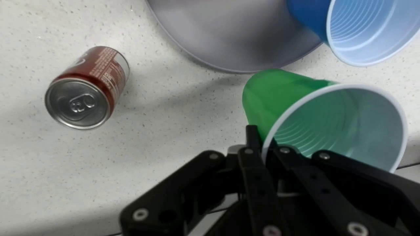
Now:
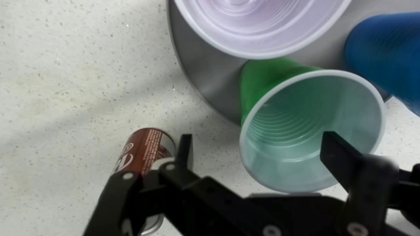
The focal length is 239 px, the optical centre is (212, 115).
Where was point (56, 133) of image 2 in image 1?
[8, 39]
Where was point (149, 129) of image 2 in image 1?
[105, 47]
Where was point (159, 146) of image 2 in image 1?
[112, 60]
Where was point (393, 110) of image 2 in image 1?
[323, 61]
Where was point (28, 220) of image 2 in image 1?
out of view
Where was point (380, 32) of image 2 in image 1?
out of view
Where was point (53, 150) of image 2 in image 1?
[4, 58]
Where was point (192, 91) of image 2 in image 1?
[149, 15]
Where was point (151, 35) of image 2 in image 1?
out of view
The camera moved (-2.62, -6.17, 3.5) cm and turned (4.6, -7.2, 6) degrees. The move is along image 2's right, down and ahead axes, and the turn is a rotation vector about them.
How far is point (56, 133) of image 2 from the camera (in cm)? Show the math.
Match in image 1: (8, 39)
Lens distortion: small
Without the rotation = (8, 39) rotated by (-4.6, 7.2, -6) degrees = (53, 83)
Parallax in y = 83 - 133 = -50 px
Pixels from centre = 83 - 115 = -32 px
Depth = (focal length * move down - pixels from centre * move ahead) / parallax = (239 * (-6.17) - (-32) * 3.5) / (-50) = (-1474.63 - (-112)) / (-50) = -1362.63 / (-50) = 27.3 cm
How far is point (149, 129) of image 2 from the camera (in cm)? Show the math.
Match in image 1: (105, 47)
Lens distortion: small
Without the rotation = (105, 47) rotated by (-4.6, 7.2, -6) degrees = (136, 79)
Parallax in y = 79 - 129 = -50 px
Pixels from centre = 79 - 115 = -36 px
Depth = (focal length * move down - pixels from centre * move ahead) / parallax = (239 * (-6.17) - (-36) * 3.5) / (-50) = (-1474.63 - (-126)) / (-50) = -1348.63 / (-50) = 27.0 cm
